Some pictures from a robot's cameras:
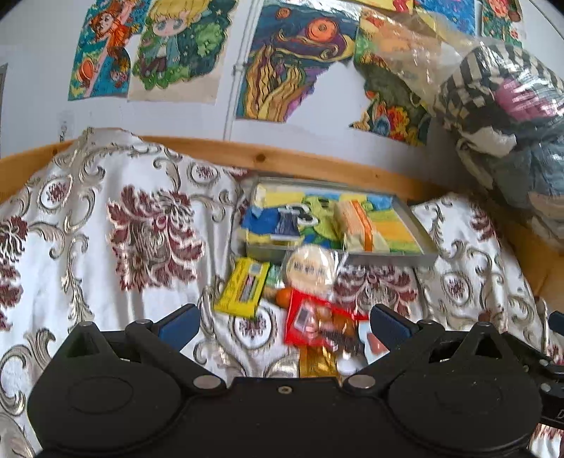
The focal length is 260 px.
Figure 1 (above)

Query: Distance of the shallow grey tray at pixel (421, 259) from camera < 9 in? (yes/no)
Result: no
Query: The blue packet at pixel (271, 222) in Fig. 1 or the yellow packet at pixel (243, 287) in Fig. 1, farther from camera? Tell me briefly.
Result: The blue packet, it's more distant.
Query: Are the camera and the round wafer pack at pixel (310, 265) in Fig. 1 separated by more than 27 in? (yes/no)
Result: no
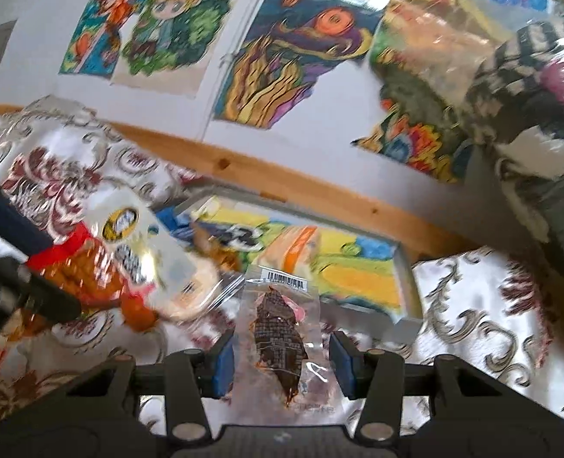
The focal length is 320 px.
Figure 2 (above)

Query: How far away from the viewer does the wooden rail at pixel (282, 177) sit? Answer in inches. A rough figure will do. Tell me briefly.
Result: Looks like 22 in.
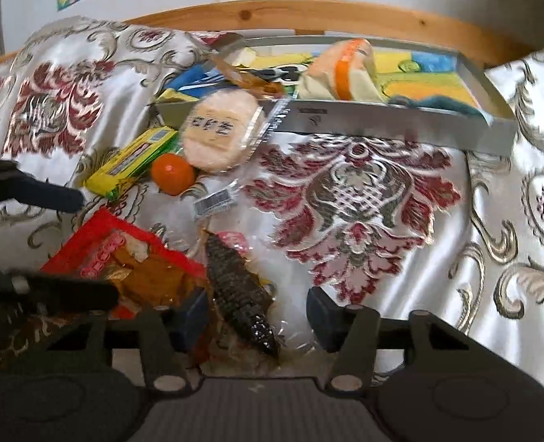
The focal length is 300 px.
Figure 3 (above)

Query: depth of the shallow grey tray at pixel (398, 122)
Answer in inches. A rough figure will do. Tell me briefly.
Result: That's 9 in.
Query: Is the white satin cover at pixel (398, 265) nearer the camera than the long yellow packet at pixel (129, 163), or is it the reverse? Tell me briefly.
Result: The white satin cover is in front.
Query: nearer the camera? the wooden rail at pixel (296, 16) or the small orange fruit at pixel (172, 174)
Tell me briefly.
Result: The small orange fruit sits closer.
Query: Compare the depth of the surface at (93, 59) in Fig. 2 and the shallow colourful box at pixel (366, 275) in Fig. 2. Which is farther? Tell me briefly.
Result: The more distant is the surface at (93, 59) in Fig. 2.
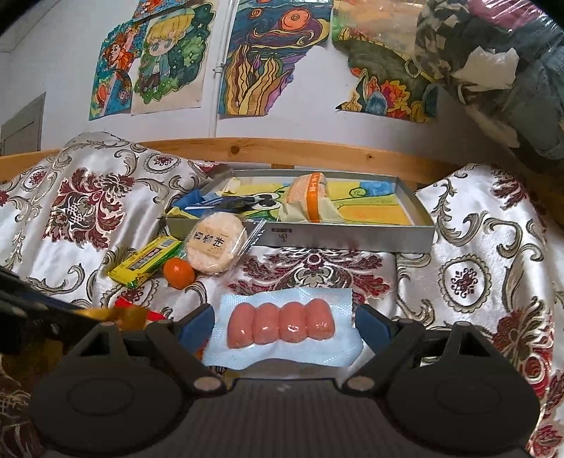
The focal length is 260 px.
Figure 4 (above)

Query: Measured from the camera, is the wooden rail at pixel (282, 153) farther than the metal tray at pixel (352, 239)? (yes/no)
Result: yes
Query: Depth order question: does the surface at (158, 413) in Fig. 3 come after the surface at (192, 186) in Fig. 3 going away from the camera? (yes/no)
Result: no
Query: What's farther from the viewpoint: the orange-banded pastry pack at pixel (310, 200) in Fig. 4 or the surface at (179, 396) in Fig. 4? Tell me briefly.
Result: The orange-banded pastry pack at pixel (310, 200) in Fig. 4 is further.
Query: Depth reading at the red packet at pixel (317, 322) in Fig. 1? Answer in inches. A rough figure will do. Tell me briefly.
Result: Maybe 12 in.
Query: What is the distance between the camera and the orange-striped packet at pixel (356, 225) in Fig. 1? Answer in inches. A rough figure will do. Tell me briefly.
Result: Close to 17 in.
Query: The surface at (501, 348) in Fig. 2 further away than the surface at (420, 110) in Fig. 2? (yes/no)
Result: no
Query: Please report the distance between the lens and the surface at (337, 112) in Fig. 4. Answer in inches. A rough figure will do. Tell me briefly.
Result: The surface at (337, 112) in Fig. 4 sits about 21 in away.
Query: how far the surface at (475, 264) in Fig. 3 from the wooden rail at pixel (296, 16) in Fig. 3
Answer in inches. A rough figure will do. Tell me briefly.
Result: It comes to 17 in.
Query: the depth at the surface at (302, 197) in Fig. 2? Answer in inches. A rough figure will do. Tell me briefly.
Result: Roughly 22 in from the viewpoint.
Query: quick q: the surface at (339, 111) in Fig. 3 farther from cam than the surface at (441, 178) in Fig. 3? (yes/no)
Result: yes
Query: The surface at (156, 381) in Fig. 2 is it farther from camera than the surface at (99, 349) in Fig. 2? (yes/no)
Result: no
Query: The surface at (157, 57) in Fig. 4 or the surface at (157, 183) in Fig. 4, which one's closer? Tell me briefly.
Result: The closer one is the surface at (157, 183) in Fig. 4.
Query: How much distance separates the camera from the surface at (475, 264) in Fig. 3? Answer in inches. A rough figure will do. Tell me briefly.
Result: Estimated at 6 in.
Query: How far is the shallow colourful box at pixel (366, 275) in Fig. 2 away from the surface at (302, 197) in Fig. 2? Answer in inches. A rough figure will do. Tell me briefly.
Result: 7 in or so.
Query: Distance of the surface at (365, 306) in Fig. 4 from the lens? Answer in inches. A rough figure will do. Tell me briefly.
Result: The surface at (365, 306) in Fig. 4 sits about 5 in away.
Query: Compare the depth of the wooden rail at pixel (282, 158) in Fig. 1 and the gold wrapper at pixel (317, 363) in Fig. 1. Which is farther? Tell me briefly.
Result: Looks like the wooden rail.
